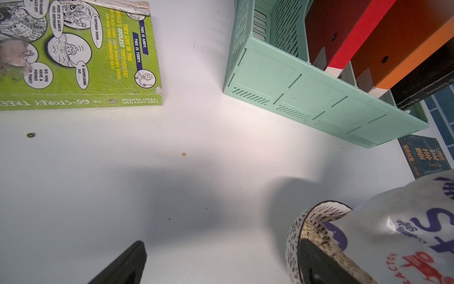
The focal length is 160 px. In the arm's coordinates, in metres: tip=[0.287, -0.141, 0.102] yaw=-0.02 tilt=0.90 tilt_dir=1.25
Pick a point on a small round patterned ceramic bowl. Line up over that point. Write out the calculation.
Small round patterned ceramic bowl: pixel (330, 210)
Spot straight below the gripper: (193, 232)
Offset right in the picture ~ 0.147 m
Offset up in the picture ~ 0.020 m
Picture right, in the arm's axes = (cos(yaw), sin(yaw)) = (cos(-0.02), sin(-0.02)) = (1.000, -0.020)
Picture up, in the arm's axes = (-sin(yaw), cos(yaw)) = (0.020, 1.000)
Move = offset right * picture right + offset up * picture up = 0.147 * (1.000, -0.020) + 0.020 * (0.020, 1.000) = (0.147, 0.017) m
Goal = tip + move = (0.287, -0.141) + (0.147, 0.017) = (0.434, -0.124) m
Length of the move = sqrt(0.147**2 + 0.017**2) = 0.148 m
Lined up before moving (within 0.02 m)? 0.148 >= 0.02, so no
